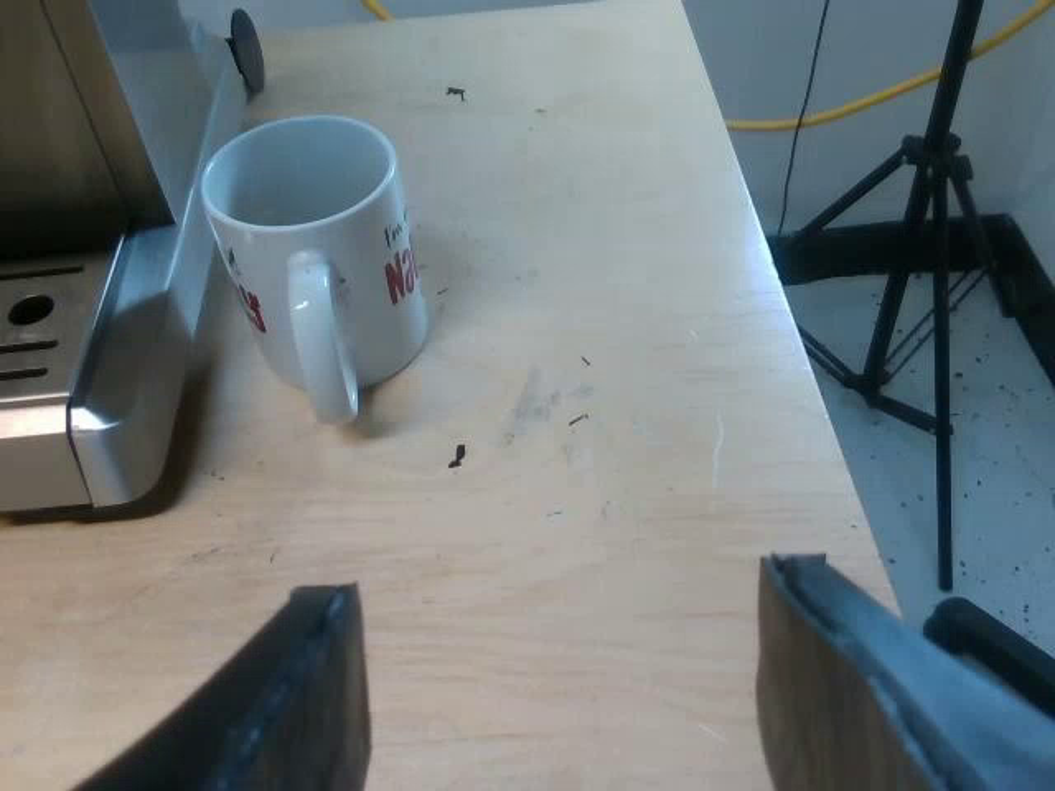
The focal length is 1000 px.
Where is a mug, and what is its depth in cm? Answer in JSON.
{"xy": [376, 305], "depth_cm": 43.7}
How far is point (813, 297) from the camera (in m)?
1.548
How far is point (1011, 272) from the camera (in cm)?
151.1
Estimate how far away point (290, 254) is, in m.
0.403
